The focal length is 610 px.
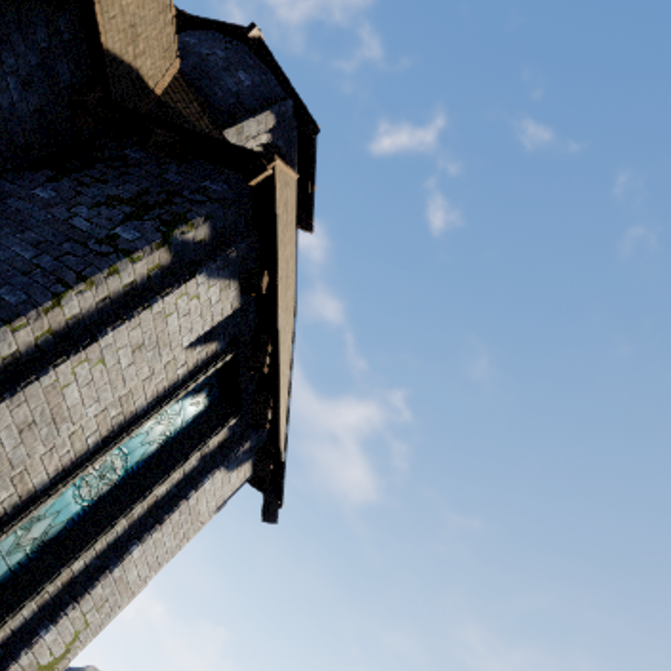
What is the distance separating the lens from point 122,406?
7521mm

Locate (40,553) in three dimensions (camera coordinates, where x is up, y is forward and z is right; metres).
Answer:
(-2.79, 7.61, -3.81)

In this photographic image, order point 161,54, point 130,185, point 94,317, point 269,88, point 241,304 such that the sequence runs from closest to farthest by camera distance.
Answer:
point 94,317 → point 130,185 → point 241,304 → point 161,54 → point 269,88

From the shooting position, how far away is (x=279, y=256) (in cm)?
883

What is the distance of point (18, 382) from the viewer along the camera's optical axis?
229 inches

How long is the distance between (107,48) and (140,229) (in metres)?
3.13

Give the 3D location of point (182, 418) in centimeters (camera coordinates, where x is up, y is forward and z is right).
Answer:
(-124, 905, -236)

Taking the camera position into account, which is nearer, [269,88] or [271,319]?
[271,319]

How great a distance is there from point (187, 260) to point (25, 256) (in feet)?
6.02

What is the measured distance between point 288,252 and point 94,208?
395cm

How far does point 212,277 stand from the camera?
7.63 meters

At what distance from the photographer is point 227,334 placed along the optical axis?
8842 millimetres

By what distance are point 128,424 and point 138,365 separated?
1.07 metres

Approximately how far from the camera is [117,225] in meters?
6.99

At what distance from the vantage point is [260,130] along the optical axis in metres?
13.3

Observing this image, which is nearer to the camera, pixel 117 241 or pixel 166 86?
pixel 117 241

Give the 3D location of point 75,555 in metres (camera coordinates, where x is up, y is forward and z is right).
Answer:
(-2.89, 7.84, -3.46)

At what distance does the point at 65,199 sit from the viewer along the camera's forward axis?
292 inches

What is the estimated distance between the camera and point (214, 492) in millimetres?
10045

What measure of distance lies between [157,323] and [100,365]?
0.86m

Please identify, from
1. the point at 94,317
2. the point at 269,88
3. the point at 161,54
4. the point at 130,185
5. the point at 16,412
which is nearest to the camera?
the point at 16,412

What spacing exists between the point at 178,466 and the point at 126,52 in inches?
247

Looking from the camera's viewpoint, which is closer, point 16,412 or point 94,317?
point 16,412
